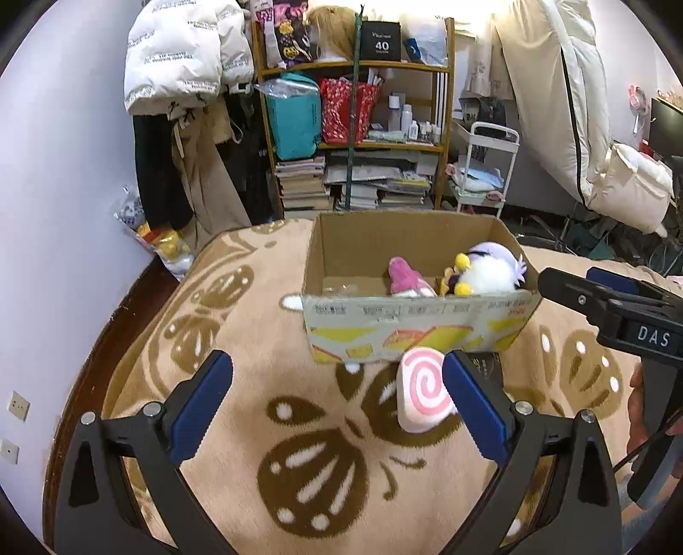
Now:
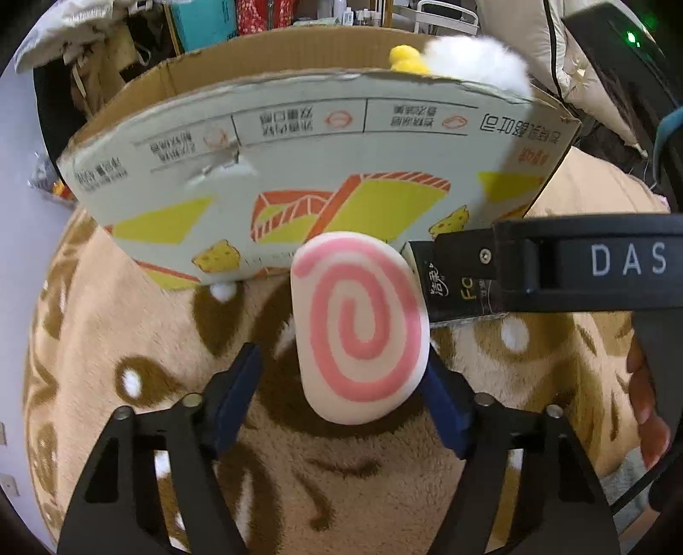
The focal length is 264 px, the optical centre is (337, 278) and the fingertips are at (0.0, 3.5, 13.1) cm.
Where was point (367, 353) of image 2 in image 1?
[431, 396]
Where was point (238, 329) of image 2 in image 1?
[360, 388]
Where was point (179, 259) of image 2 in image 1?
[339, 348]
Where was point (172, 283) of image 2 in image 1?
[324, 360]
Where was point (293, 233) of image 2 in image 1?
[402, 345]
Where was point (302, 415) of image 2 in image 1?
[389, 433]
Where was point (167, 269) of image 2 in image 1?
[328, 352]
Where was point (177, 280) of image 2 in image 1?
[328, 358]
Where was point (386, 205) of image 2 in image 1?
[445, 337]
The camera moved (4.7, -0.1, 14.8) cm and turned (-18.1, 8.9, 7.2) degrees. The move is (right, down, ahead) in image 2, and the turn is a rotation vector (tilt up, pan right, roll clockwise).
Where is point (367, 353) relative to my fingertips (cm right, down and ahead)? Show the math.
In image 1: (431, 396)
Lens distortion: too large to triangulate
Estimated depth ≈ 9.1 cm
Right of the camera = (x − centre x) × depth ÷ focal length = (367 − 337) × 9.1 ÷ 264 = 1.0 cm
Down from the camera = (y − centre y) × depth ÷ focal length = (353 − 278) × 9.1 ÷ 264 = 2.6 cm
Offset = (right, down, depth) − fingertips = (1.0, 2.6, 9.1) − (0.0, 3.5, 13.1) = (1.0, -0.9, -4.0) cm
If I closed now, would that point be between the fingertips? no
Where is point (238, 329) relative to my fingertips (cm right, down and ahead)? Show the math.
In image 1: (360, 388)
Lens distortion: too large to triangulate
Estimated depth ≈ 14.0 cm
Right of the camera ≈ -5.6 cm
Down from the camera ≈ 2.9 cm
Offset = (right, down, depth) − fingertips = (-5.6, 2.9, 14.0) − (0.0, 3.5, 13.1) = (-5.6, -0.6, 0.9) cm
If I closed now, would that point be between the fingertips? no
